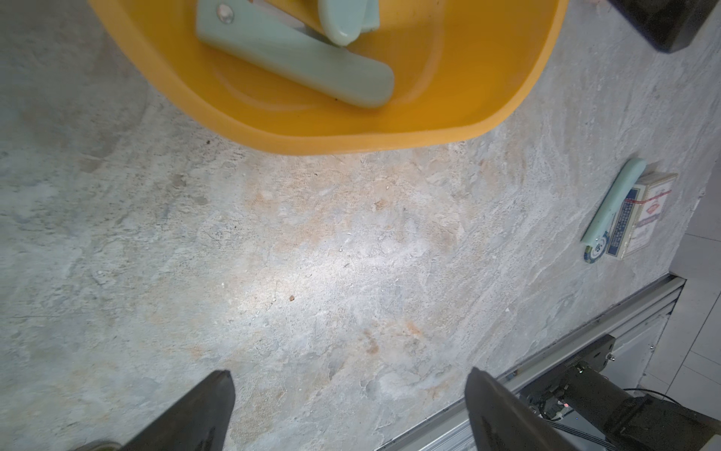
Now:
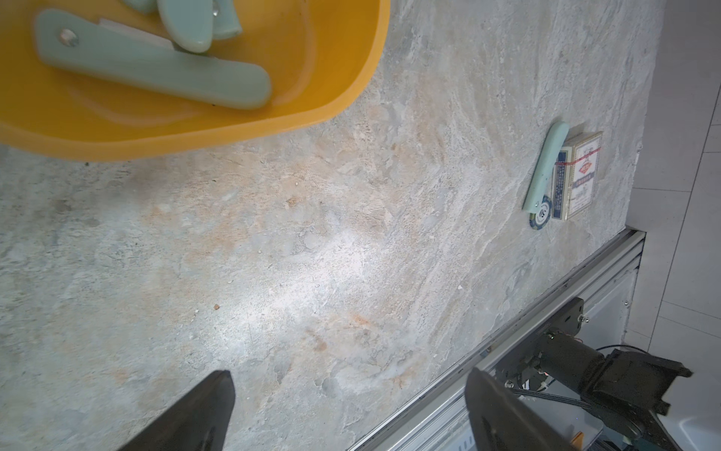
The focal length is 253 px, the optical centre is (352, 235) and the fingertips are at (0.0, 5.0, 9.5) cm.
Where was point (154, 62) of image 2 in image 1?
[297, 49]
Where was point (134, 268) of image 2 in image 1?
[228, 251]
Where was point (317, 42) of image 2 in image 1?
[443, 46]
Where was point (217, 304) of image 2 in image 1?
[292, 295]
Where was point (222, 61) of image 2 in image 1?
[355, 55]
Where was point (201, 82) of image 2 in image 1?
[332, 76]
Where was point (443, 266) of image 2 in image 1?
[497, 287]
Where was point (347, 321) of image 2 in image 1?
[401, 329]
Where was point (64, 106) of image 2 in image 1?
[209, 83]
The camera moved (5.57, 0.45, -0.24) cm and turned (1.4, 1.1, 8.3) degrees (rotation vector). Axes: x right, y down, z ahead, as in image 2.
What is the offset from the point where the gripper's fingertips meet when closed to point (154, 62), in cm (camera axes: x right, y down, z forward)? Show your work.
In image 1: (297, 49)
Lens distortion: small
Without the rotation = (297, 49) rotated by (-1.4, -1.1, -8.3) degrees = (267, 67)
Disparity in x = 267 - 154 = 113 px
Pixels from centre = 267 - 352 = -85 px
Depth = (focal length * move right - pixels from centre * move ahead) / disparity = (253 * 5.57 - (-85) * (-0.24)) / 113 = (1409.21 - 20.4) / 113 = 1388.81 / 113 = 12.3 cm
Right of the camera ~ -9.6 cm
Down from the camera ~ -7.9 cm
Offset = (right, down, depth) - fingertips = (-9.6, -7.9, 12.3) - (0.0, 5.0, 9.5) = (-9.6, -12.9, 2.8) cm
Between the fingers? no
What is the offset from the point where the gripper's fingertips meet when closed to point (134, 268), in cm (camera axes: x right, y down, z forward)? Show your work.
In image 1: (228, 251)
Lens distortion: small
Without the rotation = (228, 251) rotated by (-1.4, -1.1, -8.3) degrees = (226, 276)
Disparity in x = 226 - 134 = 92 px
Pixels from centre = 226 - 352 = -126 px
Depth = (focal length * move right - pixels from centre * move ahead) / disparity = (253 * 5.57 - (-126) * (-0.24)) / 92 = (1409.21 - 30.24) / 92 = 1378.97 / 92 = 15.0 cm
Right of the camera ~ -12.9 cm
Down from the camera ~ 1.8 cm
Offset = (right, down, depth) - fingertips = (-12.9, 1.8, 15.0) - (0.0, 5.0, 9.5) = (-12.9, -3.2, 5.5) cm
Between the fingers? no
